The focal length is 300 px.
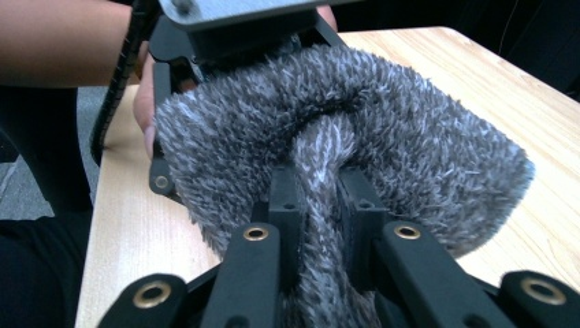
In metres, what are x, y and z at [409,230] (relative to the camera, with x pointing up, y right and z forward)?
(-0.016, 0.028, 0.070)

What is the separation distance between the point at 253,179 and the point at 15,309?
9.35 inches

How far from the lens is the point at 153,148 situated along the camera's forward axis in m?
0.119

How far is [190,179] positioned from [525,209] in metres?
0.309

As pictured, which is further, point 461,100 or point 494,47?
point 494,47

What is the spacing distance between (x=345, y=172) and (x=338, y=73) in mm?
29

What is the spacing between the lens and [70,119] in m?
0.373

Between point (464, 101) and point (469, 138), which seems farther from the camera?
point (464, 101)

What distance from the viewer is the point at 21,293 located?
0.717ft

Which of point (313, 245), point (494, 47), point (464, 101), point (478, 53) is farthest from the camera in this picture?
point (494, 47)

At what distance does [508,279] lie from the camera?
0.058 meters

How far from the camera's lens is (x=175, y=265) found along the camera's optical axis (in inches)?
8.32

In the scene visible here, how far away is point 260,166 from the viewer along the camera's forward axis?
88 mm

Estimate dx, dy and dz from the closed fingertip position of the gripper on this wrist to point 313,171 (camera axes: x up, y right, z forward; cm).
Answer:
(0.4, -0.2, -2.7)

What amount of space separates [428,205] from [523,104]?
419 millimetres

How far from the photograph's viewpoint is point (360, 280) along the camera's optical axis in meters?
0.076

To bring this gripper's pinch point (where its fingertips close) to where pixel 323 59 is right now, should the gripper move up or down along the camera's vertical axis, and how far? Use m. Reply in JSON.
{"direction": "up", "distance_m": 0.037}

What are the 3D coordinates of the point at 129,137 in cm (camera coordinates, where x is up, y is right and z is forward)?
(2.7, -16.2, 29.9)

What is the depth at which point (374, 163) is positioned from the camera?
92 mm

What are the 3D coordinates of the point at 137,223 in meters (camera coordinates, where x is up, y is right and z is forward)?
(-0.047, -0.119, 0.233)

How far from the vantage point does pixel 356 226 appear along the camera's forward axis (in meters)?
0.073

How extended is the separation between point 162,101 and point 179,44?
25 millimetres

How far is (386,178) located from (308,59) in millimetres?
43

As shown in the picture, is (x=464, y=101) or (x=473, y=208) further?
(x=464, y=101)

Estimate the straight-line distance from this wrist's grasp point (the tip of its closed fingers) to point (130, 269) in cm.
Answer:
16.7

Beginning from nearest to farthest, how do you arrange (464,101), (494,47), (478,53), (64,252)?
1. (64,252)
2. (464,101)
3. (478,53)
4. (494,47)

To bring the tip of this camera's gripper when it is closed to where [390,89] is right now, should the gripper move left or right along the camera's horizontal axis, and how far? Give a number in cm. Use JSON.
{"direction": "right", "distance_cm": 2.1}
